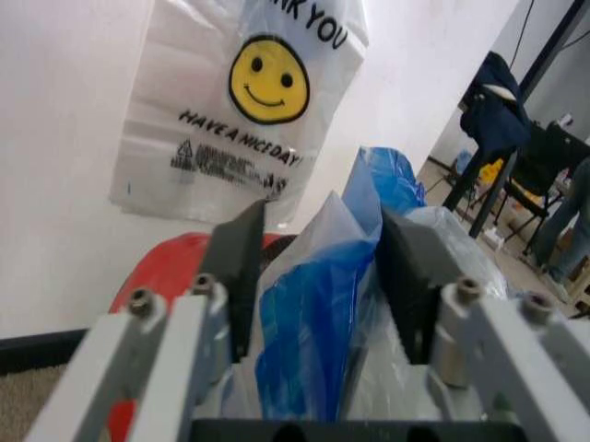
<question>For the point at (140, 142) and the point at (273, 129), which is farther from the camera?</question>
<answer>point at (273, 129)</answer>
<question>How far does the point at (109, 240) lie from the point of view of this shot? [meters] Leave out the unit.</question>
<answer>0.399</answer>
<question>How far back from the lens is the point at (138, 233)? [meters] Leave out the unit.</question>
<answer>0.418</answer>
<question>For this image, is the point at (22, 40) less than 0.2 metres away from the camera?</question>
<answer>Nope.</answer>
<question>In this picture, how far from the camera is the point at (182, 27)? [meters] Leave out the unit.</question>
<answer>0.312</answer>
